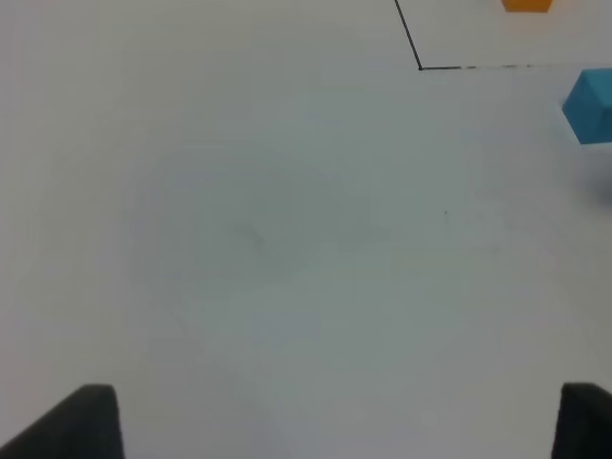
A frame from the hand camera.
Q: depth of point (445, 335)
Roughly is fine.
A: Somewhere near 388 mm.
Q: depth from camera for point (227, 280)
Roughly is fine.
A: It's about 397 mm away.
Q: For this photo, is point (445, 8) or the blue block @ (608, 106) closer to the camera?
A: The blue block @ (608, 106).
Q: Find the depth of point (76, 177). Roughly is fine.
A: Close to 432 mm.
